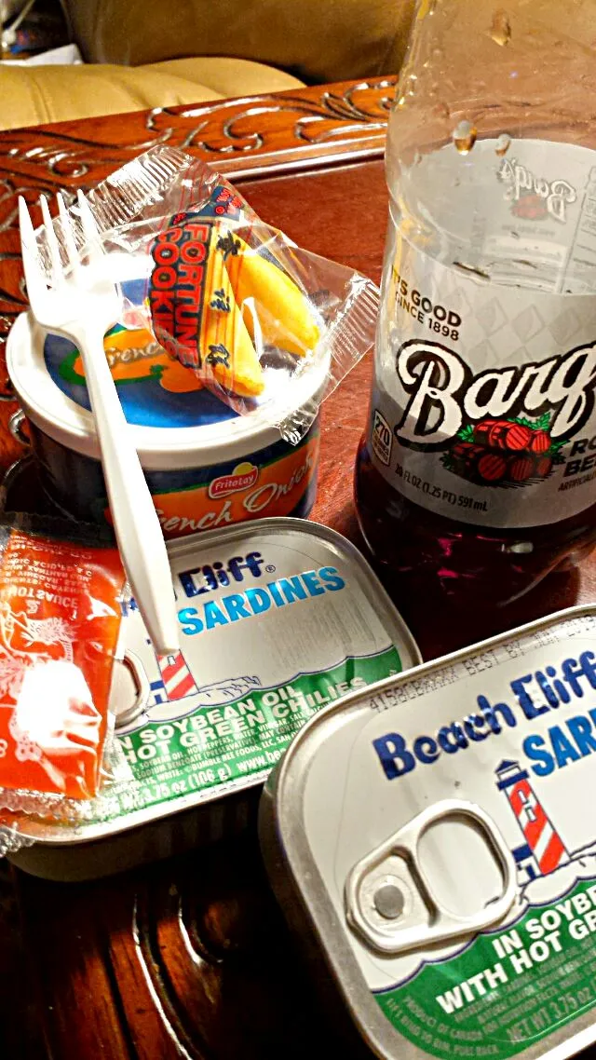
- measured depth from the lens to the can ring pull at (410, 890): 331 millimetres
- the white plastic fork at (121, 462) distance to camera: 379 millimetres
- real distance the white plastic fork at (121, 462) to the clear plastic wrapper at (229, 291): 71 millimetres
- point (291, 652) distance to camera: 380 millimetres
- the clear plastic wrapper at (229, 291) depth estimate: 414 millimetres
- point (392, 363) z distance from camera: 394 millimetres
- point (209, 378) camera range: 406 millimetres
